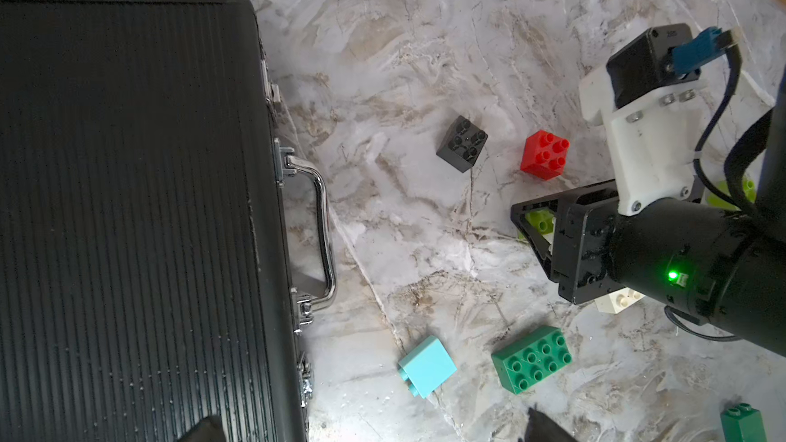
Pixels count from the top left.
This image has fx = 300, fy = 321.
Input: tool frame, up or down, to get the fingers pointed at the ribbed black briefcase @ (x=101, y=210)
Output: You'd move up.
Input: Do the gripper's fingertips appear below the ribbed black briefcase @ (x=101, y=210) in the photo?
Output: Yes.
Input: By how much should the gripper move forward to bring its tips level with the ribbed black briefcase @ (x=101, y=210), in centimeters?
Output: Roughly 10.6 cm.
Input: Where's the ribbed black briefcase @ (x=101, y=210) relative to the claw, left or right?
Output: Left, I think.
